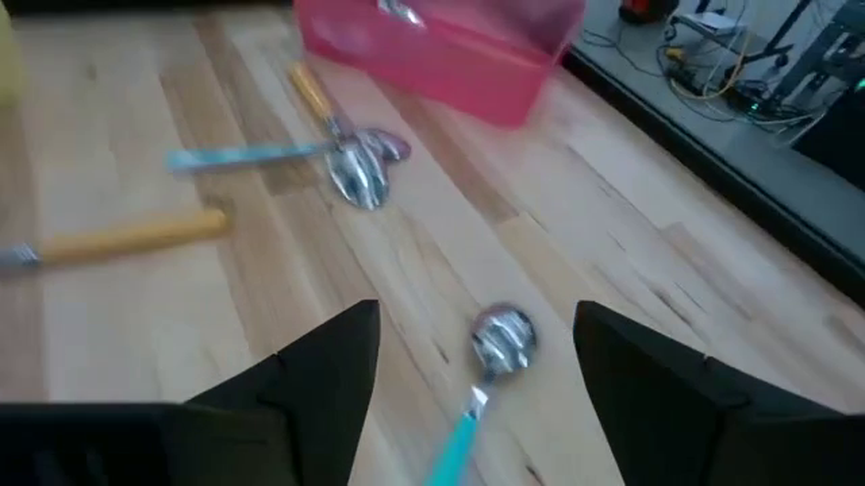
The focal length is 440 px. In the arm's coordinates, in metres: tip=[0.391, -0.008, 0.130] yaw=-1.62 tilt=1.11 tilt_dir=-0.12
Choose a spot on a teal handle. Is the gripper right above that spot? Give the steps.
Teal handle: at (452, 463)
Going straight down, the gripper lands at: (424, 474)
Error right in the picture ≈ 0.013 m
Error up in the picture ≈ 0.005 m
Picture right, in the arm's axes = (cos(yaw), sin(yaw)) = (cos(-1.62), sin(-1.62)) = (-0.049, -0.999)
Picture up, in the arm's axes = (-sin(yaw), cos(yaw)) = (0.999, -0.049)
Move = error right · picture right + error up · picture up = 0.013 · (-0.049, -0.999) + 0.005 · (0.999, -0.049) = (0.004, -0.013) m
New position = tip + move = (0.391, -0.008) + (0.004, -0.013) = (0.395, -0.021) m
Length of the move = √(0.004² + (-0.013)²) = 0.014 m
Lined up (within 0.02 m)? 0.014 < 0.02, so yes
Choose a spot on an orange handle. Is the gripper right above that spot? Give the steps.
Orange handle: at (164, 234)
Going straight down, the gripper lands at: (424, 474)
Error right in the picture ≈ -0.163 m
Error up in the picture ≈ 0.121 m
Picture right, in the arm's axes = (cos(yaw), sin(yaw)) = (cos(-1.62), sin(-1.62)) = (-0.049, -0.999)
Picture up, in the arm's axes = (-sin(yaw), cos(yaw)) = (0.999, -0.049)
Move = error right · picture right + error up · picture up = -0.163 · (-0.049, -0.999) + 0.121 · (0.999, -0.049) = (0.129, 0.157) m
New position = tip + move = (0.391, -0.008) + (0.129, 0.157) = (0.520, 0.149) m
Length of the move = √(0.129² + 0.157²) = 0.203 m
Lined up (within 0.02 m)? 0.203 ≥ 0.02, so no
